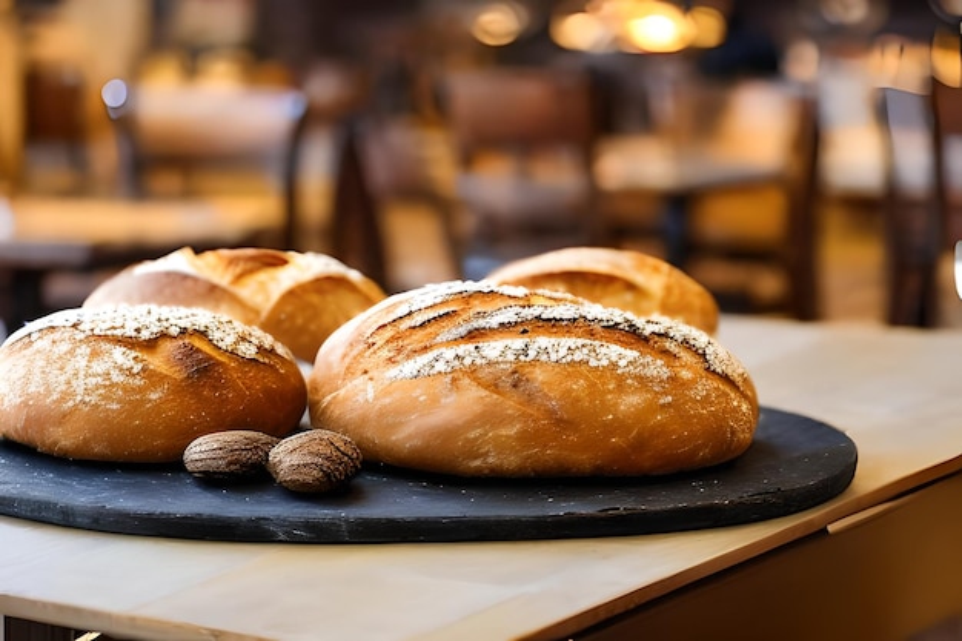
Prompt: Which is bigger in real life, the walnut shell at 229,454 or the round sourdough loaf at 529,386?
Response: the round sourdough loaf

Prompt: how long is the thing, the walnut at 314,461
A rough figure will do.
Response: about 4 cm

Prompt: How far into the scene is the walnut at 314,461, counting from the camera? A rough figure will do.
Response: about 102 cm

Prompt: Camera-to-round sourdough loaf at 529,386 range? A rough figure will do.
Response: about 105 cm

